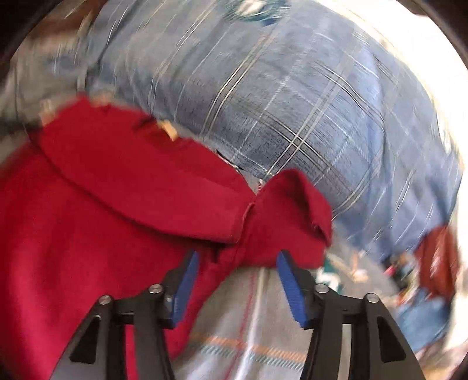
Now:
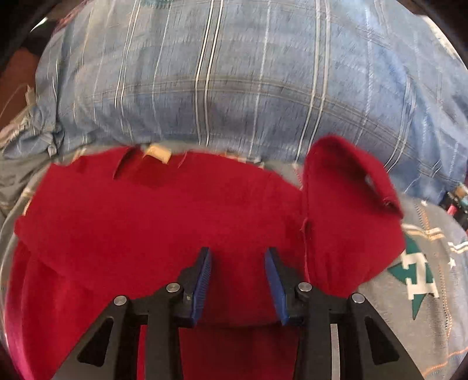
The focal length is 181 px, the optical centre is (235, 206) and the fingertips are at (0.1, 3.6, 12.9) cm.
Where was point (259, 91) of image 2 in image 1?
[259, 118]
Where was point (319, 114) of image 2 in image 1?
[295, 151]
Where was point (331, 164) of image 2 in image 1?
[286, 188]
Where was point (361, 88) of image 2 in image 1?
[337, 144]
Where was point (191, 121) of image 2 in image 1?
[202, 118]
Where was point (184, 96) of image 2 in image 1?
[205, 98]
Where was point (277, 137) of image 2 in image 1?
[257, 156]
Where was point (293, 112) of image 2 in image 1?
[277, 142]
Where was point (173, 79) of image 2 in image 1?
[204, 82]
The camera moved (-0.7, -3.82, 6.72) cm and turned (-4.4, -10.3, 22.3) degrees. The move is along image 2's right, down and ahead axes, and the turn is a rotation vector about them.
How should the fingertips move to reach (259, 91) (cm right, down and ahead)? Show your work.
Match in image 1: (259, 118)
Lens distortion: too large to triangulate
Depth ≈ 20.0 cm
Right of the camera ≈ 3.1 cm
Down from the camera ≈ -15.1 cm
Offset = (right, down, depth) - fingertips = (3.1, -15.1, 20.0) - (0.1, 3.6, 12.9) = (3.0, -18.7, 7.1) cm
Would the fingertips close on that exact spot? no
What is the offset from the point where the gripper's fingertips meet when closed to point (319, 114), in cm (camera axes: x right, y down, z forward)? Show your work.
Match in image 1: (295, 151)
Lens distortion: too large to triangulate
Depth ≈ 20.2 cm
Right of the camera ≈ 11.4 cm
Down from the camera ≈ -12.5 cm
Offset = (right, down, depth) - fingertips = (11.4, -12.5, 20.2) - (0.1, 3.6, 12.9) = (11.3, -16.1, 7.3) cm
Would the fingertips close on that exact spot? no
